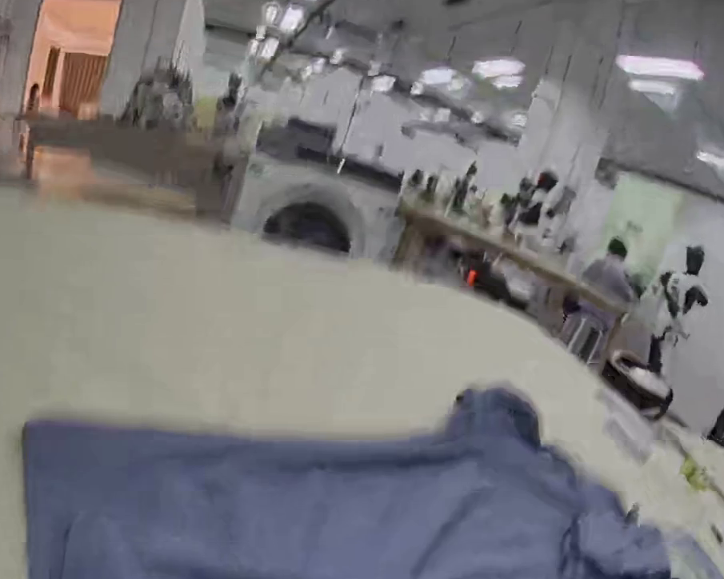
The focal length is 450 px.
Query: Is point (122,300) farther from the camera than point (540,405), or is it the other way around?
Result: Point (540,405)
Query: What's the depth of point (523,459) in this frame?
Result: Around 21.2 in
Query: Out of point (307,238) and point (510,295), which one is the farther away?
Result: Point (510,295)
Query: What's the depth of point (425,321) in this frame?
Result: Around 38.5 in
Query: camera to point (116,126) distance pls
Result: Around 58.8 in
